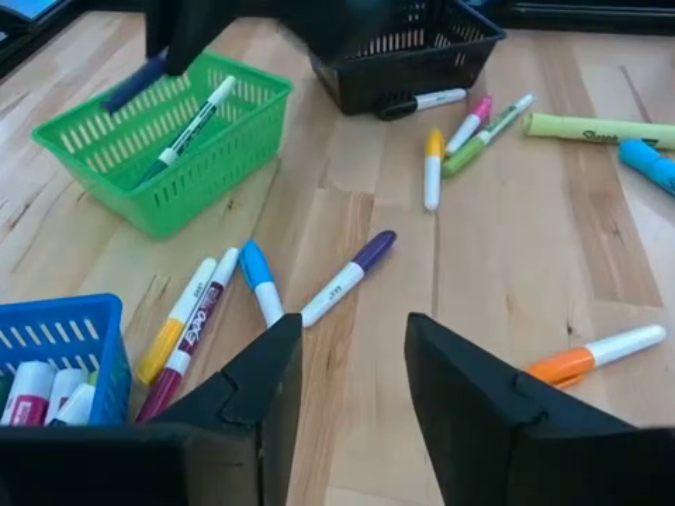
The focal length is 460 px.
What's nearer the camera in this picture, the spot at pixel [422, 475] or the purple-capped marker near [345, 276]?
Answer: the spot at pixel [422, 475]
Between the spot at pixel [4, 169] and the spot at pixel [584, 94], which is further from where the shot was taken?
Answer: The spot at pixel [584, 94] is farther.
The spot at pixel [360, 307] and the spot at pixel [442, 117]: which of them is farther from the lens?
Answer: My answer is the spot at pixel [442, 117].
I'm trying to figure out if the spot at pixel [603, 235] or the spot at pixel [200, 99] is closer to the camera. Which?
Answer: The spot at pixel [603, 235] is closer.
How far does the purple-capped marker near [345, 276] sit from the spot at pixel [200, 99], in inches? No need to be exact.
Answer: Close to 9 in.
